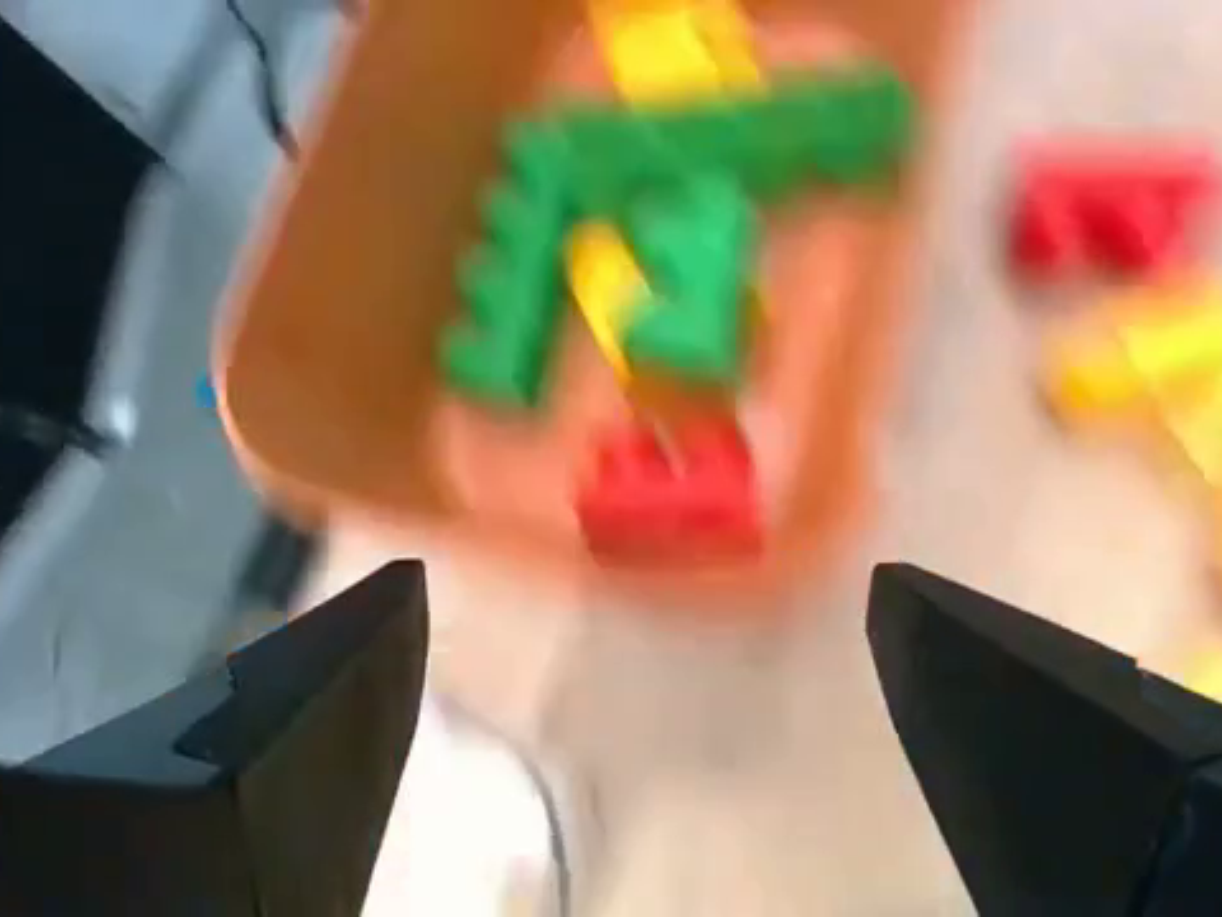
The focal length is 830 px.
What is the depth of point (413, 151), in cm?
29.4
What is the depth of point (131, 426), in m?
1.38
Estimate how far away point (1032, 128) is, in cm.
32.1
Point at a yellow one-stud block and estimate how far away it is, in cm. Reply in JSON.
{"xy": [604, 271], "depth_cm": 30.4}
